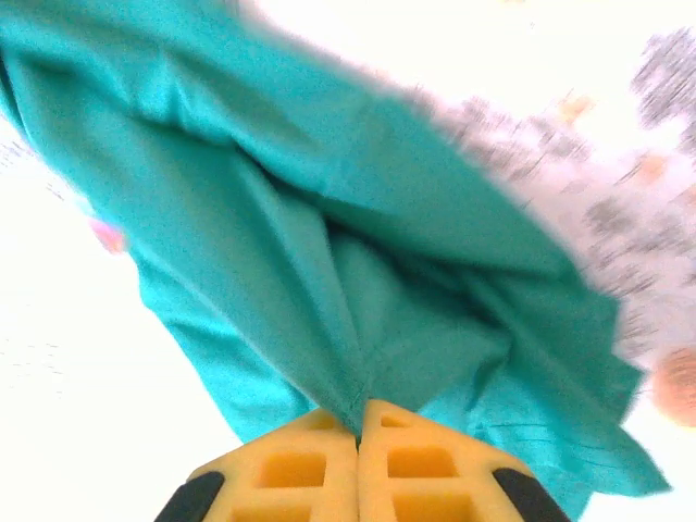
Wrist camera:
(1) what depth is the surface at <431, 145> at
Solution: approximately 18.9 cm
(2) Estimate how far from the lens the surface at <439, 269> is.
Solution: approximately 18.5 cm
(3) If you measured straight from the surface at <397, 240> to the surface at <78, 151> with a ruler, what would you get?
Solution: approximately 12.9 cm
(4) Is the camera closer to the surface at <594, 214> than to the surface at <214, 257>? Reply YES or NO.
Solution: NO
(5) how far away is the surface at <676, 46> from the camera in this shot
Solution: approximately 20.7 cm
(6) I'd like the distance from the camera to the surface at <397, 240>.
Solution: approximately 18.0 cm
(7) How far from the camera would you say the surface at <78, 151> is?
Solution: approximately 16.0 cm
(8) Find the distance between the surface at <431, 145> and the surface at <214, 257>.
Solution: approximately 10.8 cm
